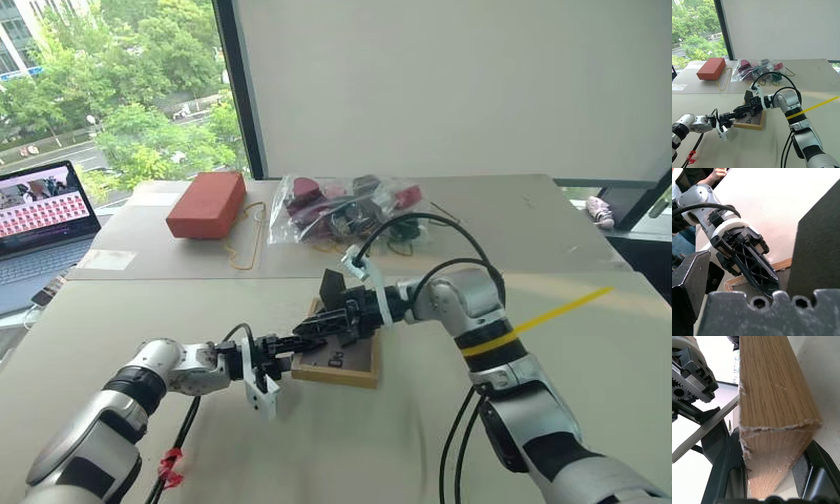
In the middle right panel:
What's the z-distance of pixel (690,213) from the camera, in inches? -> Around 8.1 in.
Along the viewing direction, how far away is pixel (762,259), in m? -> Around 0.131 m.
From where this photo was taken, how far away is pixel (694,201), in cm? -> Around 20.3 cm.
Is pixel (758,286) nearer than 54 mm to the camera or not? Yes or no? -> No.
